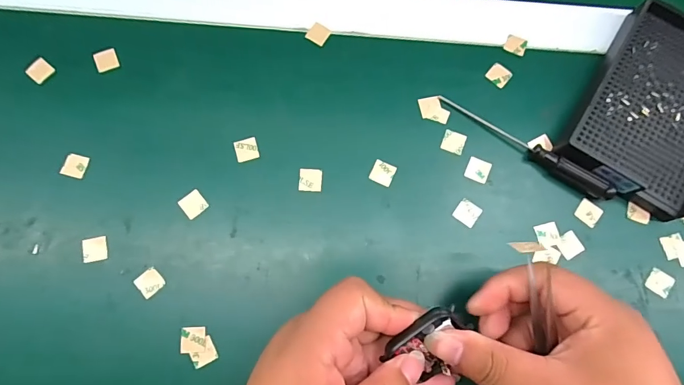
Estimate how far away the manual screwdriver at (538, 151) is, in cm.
27.7
